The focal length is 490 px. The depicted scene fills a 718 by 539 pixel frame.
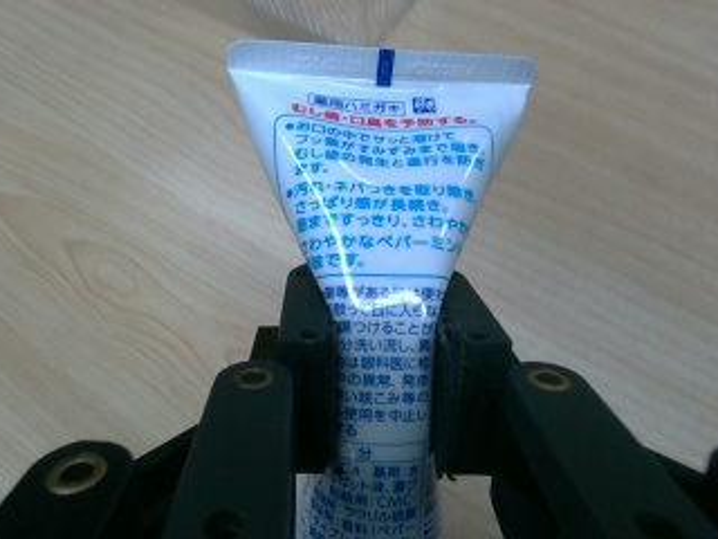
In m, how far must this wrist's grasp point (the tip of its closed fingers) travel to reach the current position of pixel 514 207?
0.113

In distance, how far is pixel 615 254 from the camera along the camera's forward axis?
0.629 ft

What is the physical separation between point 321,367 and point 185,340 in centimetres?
13.8

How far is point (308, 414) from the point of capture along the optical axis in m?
0.080

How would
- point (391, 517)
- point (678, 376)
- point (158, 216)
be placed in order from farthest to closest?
point (158, 216) → point (678, 376) → point (391, 517)

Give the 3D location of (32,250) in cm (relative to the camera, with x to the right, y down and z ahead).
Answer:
(-15.4, -0.9, 22.0)

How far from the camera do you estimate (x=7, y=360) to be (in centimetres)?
20.4

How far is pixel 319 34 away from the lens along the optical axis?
238 millimetres

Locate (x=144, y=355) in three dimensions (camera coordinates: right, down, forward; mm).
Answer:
(-90, 36, 198)

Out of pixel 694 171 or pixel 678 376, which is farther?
pixel 694 171

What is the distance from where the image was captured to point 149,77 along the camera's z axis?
0.804 ft

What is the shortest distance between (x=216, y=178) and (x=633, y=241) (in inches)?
6.95

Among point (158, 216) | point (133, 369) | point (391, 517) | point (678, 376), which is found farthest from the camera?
point (158, 216)

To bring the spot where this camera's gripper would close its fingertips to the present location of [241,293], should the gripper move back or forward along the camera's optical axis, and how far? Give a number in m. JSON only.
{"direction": "forward", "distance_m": 0.090}

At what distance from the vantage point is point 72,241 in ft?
0.720

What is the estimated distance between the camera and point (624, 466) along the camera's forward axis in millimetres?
56

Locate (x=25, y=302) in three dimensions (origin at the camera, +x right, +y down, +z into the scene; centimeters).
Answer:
(-15.2, 1.5, 21.2)

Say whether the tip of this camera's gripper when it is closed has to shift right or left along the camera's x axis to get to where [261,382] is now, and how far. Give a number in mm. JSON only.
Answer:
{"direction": "left", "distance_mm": 17}

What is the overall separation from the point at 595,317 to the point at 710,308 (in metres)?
0.039

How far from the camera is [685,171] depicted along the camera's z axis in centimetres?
20.0

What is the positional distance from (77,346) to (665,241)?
0.795 feet

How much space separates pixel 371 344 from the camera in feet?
0.291

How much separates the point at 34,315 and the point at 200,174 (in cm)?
9.8

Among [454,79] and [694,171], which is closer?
[454,79]

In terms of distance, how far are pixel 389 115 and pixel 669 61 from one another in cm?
18.6

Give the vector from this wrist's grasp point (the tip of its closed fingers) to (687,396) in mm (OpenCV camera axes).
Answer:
(111, 35, 61)

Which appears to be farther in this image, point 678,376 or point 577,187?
point 577,187
